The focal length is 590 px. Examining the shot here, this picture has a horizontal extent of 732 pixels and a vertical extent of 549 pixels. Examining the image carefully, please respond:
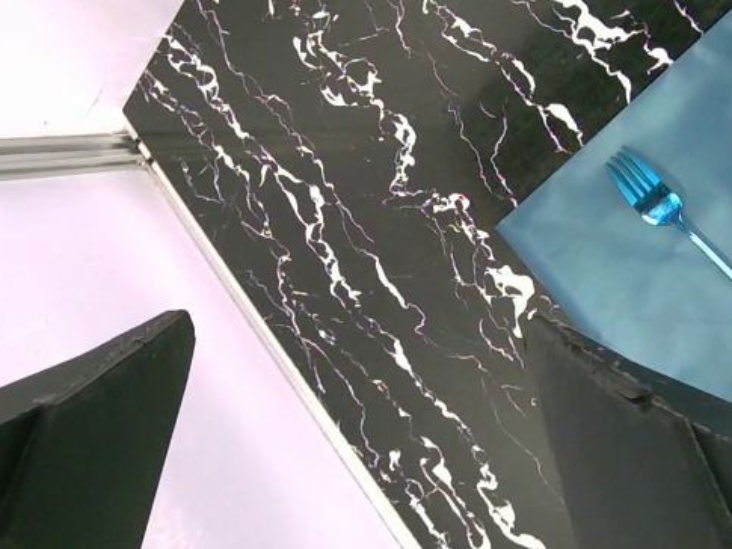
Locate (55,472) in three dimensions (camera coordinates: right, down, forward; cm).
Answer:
(-4.4, 2.8, 8.5)

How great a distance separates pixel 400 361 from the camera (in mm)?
525

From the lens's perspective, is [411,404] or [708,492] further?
[411,404]

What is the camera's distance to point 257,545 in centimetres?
53.2

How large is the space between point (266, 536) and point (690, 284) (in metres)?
0.413

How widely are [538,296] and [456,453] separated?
6.43 inches

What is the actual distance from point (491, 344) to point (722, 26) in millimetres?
269

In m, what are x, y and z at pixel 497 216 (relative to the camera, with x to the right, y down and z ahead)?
(0.100, -0.045, 0.449)

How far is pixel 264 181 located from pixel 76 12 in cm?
21.8

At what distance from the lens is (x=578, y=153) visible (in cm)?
40.4

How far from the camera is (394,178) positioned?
487mm

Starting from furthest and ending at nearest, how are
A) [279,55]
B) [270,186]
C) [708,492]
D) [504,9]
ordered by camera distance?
1. [270,186]
2. [279,55]
3. [504,9]
4. [708,492]

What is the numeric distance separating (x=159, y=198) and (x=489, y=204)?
0.412 metres

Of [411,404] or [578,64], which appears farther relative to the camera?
[411,404]

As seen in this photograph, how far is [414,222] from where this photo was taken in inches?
19.17

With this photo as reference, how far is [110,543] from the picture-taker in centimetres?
10.4

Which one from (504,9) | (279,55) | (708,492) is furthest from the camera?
(279,55)

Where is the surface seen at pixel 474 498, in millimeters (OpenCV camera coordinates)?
(94, 193, 516)

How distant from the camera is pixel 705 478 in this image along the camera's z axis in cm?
7.3

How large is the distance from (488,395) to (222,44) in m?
0.404

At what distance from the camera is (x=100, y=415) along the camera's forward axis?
99mm

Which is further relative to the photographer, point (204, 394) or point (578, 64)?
point (204, 394)

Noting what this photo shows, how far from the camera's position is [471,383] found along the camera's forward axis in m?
0.492
